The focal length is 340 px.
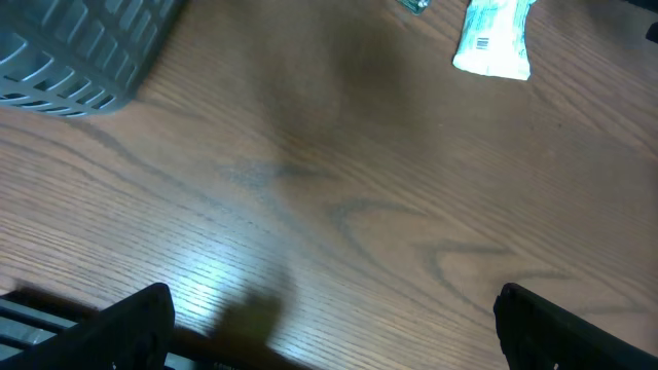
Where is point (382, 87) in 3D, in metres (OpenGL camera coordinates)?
(0.056, 0.105, -0.359)

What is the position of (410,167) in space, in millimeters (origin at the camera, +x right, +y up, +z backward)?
(87, 20, -362)

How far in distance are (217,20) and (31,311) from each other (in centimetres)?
30.4

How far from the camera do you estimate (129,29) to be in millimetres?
239

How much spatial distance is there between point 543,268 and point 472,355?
13.2cm

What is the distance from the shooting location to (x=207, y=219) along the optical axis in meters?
0.32

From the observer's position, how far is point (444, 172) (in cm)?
37.0

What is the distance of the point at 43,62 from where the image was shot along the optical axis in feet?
0.56

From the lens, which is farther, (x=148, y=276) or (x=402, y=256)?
(x=402, y=256)

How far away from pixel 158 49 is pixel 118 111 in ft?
0.22

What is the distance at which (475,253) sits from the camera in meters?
0.37

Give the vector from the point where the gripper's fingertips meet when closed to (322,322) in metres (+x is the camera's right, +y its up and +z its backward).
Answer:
(-0.007, -0.104, -0.240)

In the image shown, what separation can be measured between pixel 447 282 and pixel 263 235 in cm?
20.6

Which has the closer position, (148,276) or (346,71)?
(148,276)

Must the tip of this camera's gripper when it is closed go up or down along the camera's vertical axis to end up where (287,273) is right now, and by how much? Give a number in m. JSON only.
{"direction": "down", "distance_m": 0.053}

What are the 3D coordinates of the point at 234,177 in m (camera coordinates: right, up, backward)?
(-0.093, 0.008, -0.323)

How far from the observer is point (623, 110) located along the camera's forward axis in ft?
1.39

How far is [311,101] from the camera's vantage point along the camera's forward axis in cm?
34.2

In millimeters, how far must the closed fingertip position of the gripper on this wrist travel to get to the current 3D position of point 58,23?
192

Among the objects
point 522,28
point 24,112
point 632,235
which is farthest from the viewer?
point 632,235

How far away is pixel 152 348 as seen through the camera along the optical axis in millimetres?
86

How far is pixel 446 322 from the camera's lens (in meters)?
0.36

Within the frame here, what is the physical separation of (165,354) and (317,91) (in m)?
0.29

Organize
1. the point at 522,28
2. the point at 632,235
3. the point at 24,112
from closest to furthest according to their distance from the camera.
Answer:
1. the point at 24,112
2. the point at 522,28
3. the point at 632,235

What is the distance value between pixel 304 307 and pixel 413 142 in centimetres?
20.8

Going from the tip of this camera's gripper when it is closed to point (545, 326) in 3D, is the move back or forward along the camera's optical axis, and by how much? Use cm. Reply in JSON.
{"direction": "back", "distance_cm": 2.2}

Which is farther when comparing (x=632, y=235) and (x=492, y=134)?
(x=632, y=235)
